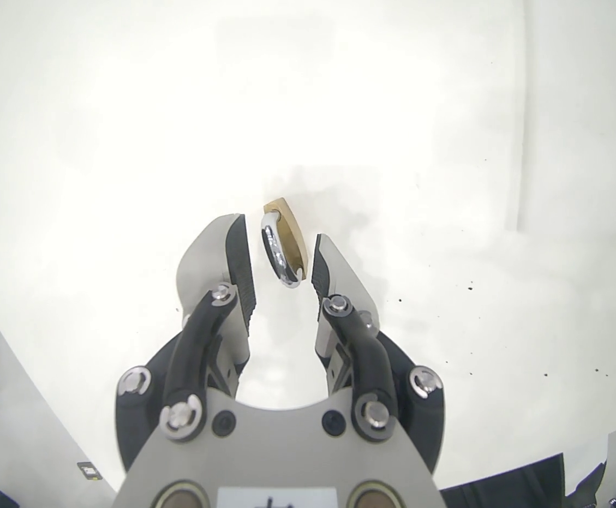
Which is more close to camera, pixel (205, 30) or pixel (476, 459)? Pixel (205, 30).
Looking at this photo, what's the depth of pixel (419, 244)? It's roughly 0.168 m from the lens.
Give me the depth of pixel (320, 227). About 0.167 m.
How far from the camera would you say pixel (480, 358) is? About 0.189 m from the camera.
